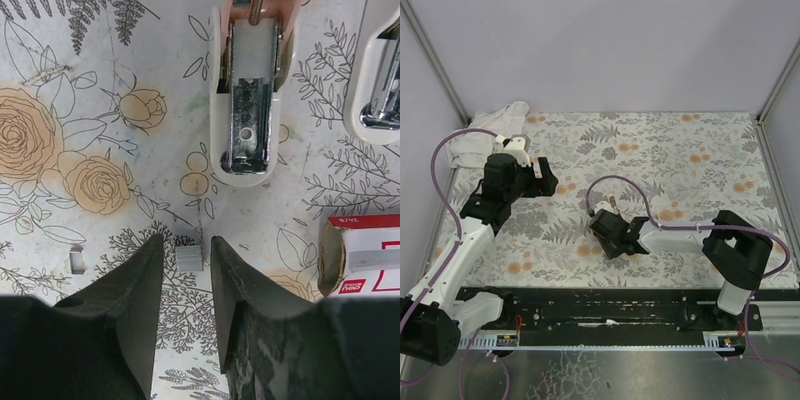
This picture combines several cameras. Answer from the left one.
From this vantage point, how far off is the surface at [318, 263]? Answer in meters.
~0.158 meters.
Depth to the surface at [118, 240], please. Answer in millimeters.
~153 millimeters.
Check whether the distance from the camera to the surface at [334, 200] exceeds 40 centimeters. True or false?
False.
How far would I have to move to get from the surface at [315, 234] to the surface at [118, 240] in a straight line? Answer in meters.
~0.093 meters.
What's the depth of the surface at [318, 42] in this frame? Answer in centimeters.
~12.8 centimeters.
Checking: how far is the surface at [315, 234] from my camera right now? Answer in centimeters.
~15.5 centimeters.
